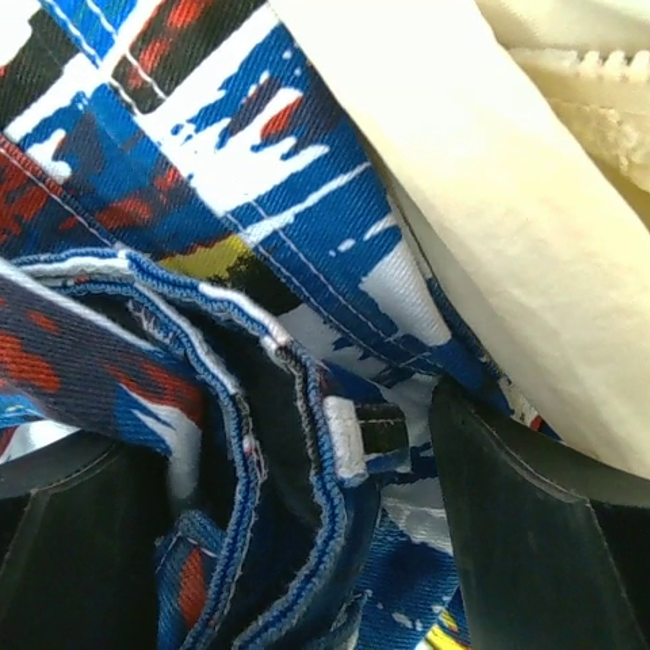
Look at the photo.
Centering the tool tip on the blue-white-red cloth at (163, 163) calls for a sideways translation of 2.8 centimetres left.
